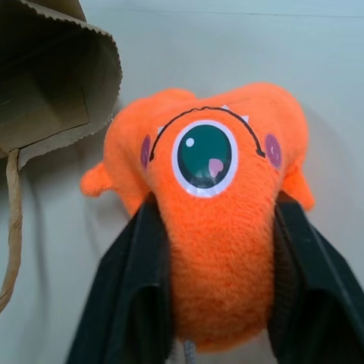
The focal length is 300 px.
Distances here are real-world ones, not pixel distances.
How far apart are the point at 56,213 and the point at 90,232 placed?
0.92 inches

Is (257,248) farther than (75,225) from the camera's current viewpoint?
No

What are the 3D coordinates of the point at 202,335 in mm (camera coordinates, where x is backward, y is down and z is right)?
(-66, 34, 5)

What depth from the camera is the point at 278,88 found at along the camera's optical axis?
0.125 meters

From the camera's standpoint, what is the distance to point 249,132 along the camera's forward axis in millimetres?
82

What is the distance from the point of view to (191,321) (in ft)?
0.217

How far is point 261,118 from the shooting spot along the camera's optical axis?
0.295 feet

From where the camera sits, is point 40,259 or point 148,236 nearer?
point 148,236

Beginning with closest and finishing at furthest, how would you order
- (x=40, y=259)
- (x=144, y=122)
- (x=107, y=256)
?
(x=107, y=256), (x=144, y=122), (x=40, y=259)

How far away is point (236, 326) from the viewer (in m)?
0.065

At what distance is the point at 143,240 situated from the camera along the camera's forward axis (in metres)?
0.066

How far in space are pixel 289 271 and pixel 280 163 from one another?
0.035 meters

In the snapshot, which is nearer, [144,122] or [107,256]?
[107,256]

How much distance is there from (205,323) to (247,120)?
55mm

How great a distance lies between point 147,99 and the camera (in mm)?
123

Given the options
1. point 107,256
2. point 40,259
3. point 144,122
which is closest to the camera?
point 107,256

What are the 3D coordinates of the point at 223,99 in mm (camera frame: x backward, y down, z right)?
(-101, -28, 14)

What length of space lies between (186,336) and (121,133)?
0.243 ft

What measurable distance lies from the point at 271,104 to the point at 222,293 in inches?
2.83

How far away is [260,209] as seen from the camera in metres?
0.070

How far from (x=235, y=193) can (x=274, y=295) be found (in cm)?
2.5

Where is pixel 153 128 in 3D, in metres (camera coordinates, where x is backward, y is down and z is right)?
(-0.091, -0.016, -0.008)

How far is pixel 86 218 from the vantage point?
5.99 inches
